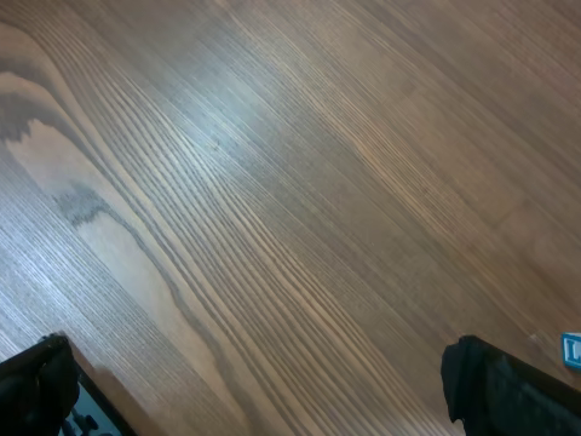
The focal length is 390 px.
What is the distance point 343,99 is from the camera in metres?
0.431

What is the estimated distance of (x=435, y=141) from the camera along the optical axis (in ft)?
1.410

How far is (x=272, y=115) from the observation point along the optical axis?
16.68 inches

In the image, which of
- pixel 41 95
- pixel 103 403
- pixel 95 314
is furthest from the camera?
pixel 41 95

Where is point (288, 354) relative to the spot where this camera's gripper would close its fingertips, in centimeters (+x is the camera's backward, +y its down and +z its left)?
(-29.8, 10.2, -0.5)

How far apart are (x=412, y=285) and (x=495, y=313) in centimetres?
8.8

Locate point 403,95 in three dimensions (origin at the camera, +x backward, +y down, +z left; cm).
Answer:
(-43.5, -13.4, -12.2)

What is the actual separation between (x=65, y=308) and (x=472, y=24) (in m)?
0.536

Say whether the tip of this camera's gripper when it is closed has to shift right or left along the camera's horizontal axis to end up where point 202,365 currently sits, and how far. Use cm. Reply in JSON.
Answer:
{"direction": "left", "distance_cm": 8.1}

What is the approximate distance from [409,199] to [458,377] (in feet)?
1.114

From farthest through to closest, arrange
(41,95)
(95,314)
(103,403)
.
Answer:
(41,95) → (95,314) → (103,403)

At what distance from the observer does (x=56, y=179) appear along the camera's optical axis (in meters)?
0.403

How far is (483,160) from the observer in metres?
0.430

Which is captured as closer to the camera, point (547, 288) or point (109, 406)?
point (109, 406)

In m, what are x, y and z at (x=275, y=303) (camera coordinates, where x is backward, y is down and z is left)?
(-0.399, 0.087, 0.016)

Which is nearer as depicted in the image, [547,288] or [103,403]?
[103,403]

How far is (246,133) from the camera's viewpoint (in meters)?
0.419

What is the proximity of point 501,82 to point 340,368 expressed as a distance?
35.2cm

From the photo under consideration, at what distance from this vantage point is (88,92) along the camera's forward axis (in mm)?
417

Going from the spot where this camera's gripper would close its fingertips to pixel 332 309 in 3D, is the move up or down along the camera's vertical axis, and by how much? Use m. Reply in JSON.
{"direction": "down", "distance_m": 0.058}

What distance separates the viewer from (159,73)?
0.423 metres

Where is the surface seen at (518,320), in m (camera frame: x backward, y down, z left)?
(-0.409, 0.104, -0.230)

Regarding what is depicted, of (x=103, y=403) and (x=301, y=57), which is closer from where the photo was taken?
(x=103, y=403)

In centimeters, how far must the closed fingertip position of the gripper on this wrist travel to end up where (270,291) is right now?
30.8

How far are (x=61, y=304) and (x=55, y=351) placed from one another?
35.9 centimetres

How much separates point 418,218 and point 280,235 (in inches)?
5.70

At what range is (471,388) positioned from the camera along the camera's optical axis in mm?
90
